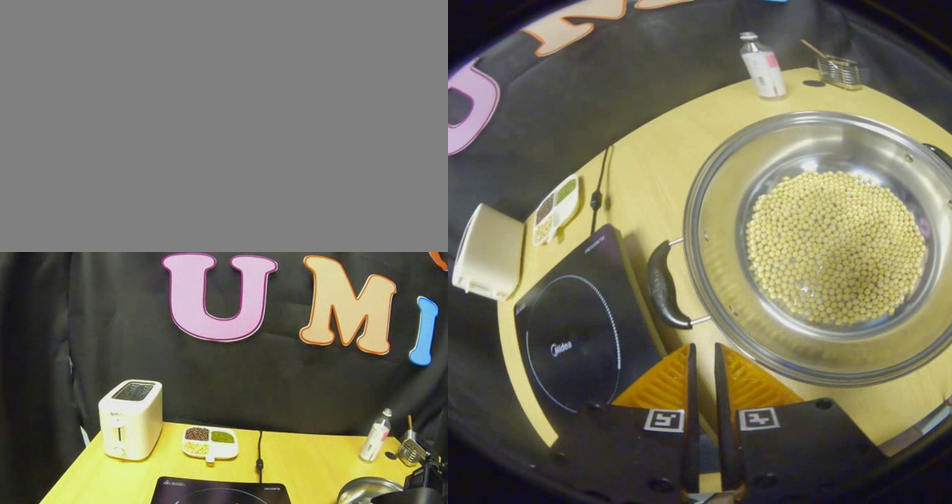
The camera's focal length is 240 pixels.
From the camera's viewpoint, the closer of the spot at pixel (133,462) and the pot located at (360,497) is the pot located at (360,497).
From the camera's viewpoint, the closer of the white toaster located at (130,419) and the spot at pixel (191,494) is the spot at pixel (191,494).
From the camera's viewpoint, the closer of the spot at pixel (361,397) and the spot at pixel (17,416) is the spot at pixel (17,416).
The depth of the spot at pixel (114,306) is 24.4 inches.
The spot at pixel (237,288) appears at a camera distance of 23.9 inches.
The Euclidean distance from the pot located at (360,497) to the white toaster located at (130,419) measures 22.5 inches.
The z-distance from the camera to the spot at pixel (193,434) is 25.7 inches.
